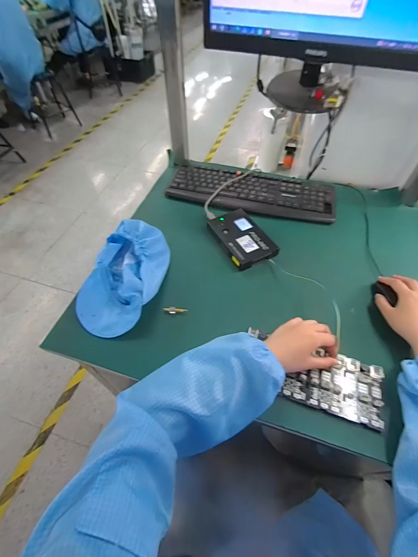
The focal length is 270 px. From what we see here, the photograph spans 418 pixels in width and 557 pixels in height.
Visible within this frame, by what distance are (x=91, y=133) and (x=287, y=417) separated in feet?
8.364

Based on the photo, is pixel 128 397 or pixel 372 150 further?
pixel 372 150

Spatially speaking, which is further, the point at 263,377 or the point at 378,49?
the point at 378,49

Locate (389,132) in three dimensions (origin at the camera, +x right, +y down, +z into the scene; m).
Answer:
(0.493, -0.399, 0.732)

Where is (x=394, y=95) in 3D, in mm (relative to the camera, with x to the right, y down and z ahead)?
(472, -466, 683)

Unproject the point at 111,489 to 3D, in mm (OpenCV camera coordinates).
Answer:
(-102, 221, 280)

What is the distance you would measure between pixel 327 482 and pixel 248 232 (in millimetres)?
638

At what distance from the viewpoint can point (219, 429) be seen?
0.383 m

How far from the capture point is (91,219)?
65.20 inches

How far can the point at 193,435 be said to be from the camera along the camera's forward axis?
1.216 ft

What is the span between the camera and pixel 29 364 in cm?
123.5

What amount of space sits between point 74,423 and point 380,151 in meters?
1.411

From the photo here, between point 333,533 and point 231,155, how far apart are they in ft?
7.807

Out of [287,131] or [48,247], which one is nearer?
[48,247]

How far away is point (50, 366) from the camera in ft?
4.044

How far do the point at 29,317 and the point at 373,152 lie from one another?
1.572m

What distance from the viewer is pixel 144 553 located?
0.255 meters

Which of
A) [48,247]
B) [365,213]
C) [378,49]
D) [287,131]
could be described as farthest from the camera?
[287,131]

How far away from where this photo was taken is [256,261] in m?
0.578

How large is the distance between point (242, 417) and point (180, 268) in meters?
0.304

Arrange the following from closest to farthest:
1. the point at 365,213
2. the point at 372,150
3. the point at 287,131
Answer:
the point at 365,213 → the point at 372,150 → the point at 287,131

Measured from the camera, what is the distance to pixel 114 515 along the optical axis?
10.29 inches

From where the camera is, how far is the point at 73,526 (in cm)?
24.3
